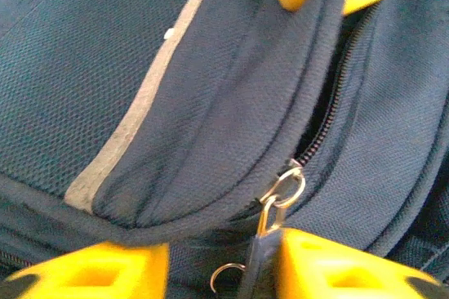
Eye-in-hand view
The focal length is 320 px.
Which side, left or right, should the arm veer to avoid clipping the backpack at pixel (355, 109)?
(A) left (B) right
A
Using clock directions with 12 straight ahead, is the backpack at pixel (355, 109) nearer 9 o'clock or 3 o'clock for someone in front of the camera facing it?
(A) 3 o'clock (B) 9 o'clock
B
